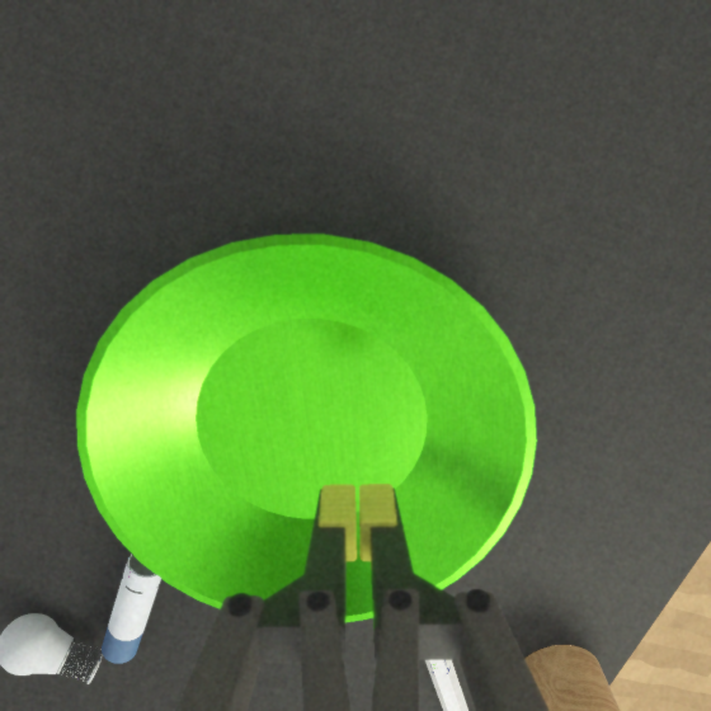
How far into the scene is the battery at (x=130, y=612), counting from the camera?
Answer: Approximately 0.232 metres.
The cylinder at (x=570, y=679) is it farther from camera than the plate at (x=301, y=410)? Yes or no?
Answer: yes
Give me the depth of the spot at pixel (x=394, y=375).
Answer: About 0.204 metres from the camera.
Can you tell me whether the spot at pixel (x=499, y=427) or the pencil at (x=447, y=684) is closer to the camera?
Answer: It's the spot at pixel (x=499, y=427).
